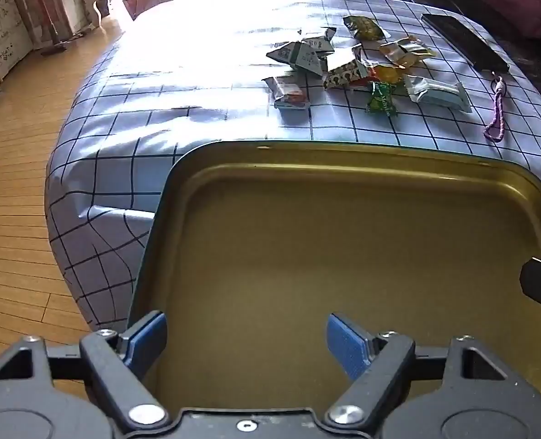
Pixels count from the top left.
which nearer pixel (x=346, y=253) vs pixel (x=333, y=375): Pixel (x=333, y=375).
pixel (x=59, y=160) camera range: 0.316 m.
pixel (x=94, y=205) distance from lens: 0.295 m.
pixel (x=366, y=305) range from camera: 0.204 m.
Euclidean pixel (x=94, y=205)–pixel (x=366, y=305): 0.253 m.
pixel (x=320, y=102) z distance from camera: 0.334 m.
depth to pixel (x=352, y=76): 0.334 m.
pixel (x=352, y=76) / pixel (x=333, y=375) distance: 0.290 m.
